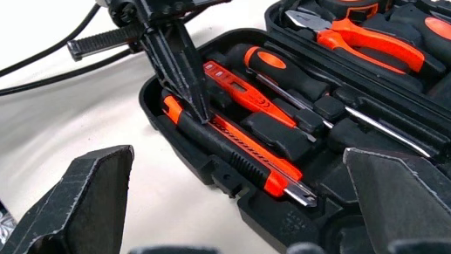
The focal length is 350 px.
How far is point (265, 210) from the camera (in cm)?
21.6
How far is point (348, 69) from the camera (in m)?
0.272
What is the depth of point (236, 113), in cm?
27.7
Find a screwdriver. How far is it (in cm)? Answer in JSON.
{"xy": [269, 172], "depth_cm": 22.1}
